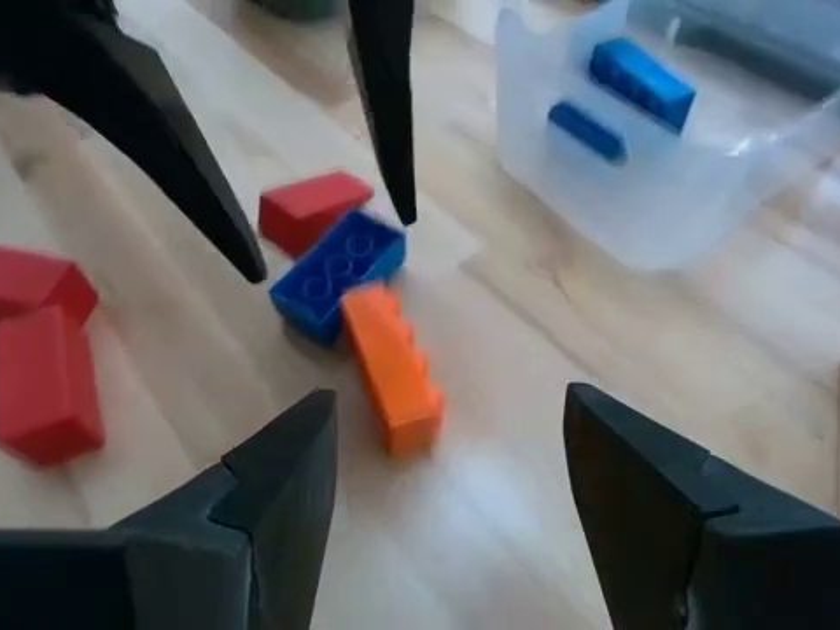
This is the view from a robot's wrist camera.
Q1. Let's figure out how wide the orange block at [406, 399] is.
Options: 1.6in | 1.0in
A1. 1.0in

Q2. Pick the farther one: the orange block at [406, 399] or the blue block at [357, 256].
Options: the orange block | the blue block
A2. the blue block

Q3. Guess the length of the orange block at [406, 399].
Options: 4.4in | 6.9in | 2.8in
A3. 2.8in

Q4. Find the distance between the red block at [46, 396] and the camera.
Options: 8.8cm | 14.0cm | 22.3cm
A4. 22.3cm

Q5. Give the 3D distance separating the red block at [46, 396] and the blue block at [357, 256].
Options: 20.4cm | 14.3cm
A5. 14.3cm

